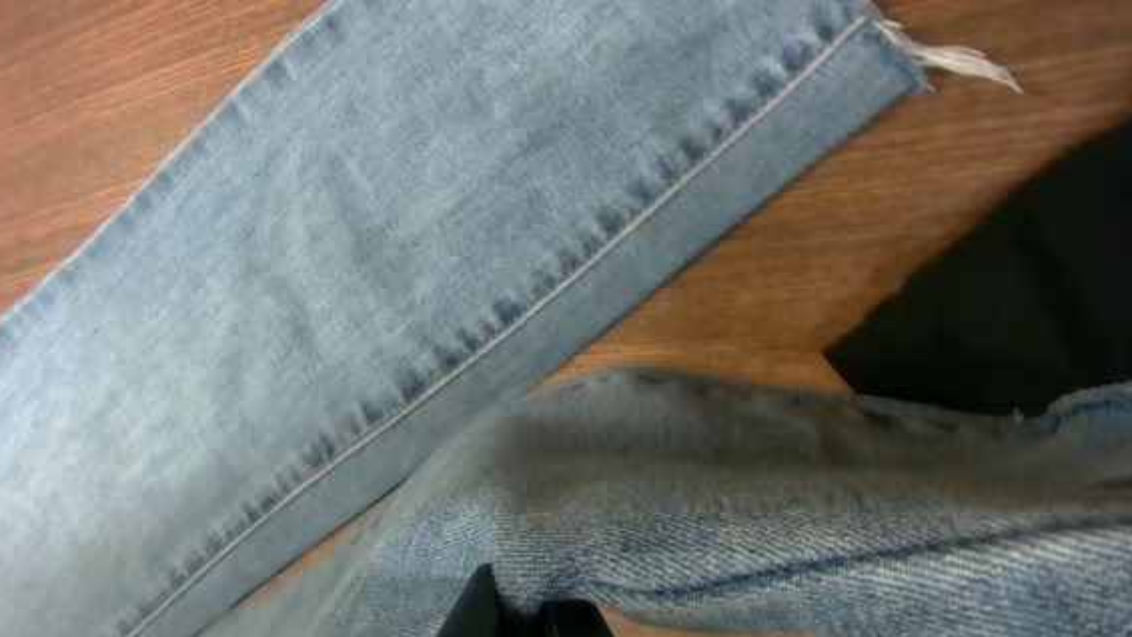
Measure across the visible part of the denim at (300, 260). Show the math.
Actual size ≈ 16.1 cm
Edge pixels: (198, 129), (440, 441)
Apparent size = sqrt((440 - 198)^2 + (441 - 129)^2) = 395 px
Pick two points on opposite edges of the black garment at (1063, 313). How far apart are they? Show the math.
Actual size ≈ 5.3 cm
Edge pixels: (985, 218), (1118, 381)
Apparent size = sqrt((1118 - 985)^2 + (381 - 218)^2) = 210 px
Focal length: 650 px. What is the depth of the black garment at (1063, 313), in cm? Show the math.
Depth = focal length * actual size / apparent size = 650 * 5.3 / 210 = 16.4 cm
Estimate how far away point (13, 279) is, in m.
0.309
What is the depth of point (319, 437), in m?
0.258
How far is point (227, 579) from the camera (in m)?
0.282
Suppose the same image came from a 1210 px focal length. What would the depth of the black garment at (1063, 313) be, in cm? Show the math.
Depth = focal length * actual size / apparent size = 1210 * 5.3 / 210 = 30.5 cm
